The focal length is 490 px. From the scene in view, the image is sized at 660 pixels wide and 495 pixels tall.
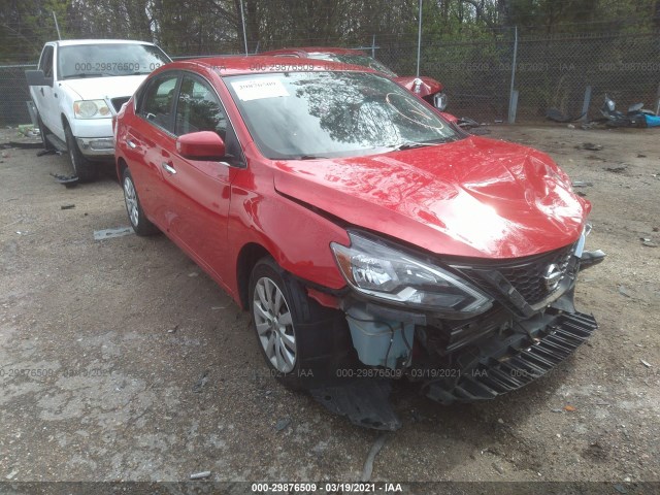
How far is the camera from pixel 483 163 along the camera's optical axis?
2.80 metres

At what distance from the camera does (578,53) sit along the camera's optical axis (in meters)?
11.2

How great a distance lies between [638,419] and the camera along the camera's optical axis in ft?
8.04

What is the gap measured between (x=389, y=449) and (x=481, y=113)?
38.2 ft

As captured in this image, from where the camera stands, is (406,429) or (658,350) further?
(658,350)

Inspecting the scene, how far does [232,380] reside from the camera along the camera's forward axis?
2863 mm

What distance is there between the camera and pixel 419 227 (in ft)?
6.86

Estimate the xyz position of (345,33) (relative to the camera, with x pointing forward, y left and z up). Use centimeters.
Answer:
(1336, -44, 585)

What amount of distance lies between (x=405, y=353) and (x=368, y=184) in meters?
0.83

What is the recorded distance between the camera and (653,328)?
3154 mm

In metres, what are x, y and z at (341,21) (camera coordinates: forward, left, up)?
(13.29, -0.32, 6.15)

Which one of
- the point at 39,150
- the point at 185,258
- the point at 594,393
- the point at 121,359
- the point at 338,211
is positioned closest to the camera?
the point at 338,211

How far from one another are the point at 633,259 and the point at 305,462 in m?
3.37

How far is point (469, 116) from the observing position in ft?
41.5

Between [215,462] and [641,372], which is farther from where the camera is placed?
[641,372]

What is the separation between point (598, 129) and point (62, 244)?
1068cm

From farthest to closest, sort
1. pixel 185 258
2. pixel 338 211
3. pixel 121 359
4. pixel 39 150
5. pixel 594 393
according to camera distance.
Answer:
pixel 39 150
pixel 185 258
pixel 121 359
pixel 594 393
pixel 338 211

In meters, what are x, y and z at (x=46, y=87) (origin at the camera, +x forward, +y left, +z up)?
(7.85, 4.54, 2.57)

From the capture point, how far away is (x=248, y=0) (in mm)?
14094

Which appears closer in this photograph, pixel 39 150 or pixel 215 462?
pixel 215 462

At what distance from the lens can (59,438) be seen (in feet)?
8.13

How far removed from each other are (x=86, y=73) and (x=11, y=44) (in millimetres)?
11482

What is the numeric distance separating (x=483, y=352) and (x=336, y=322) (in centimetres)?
72
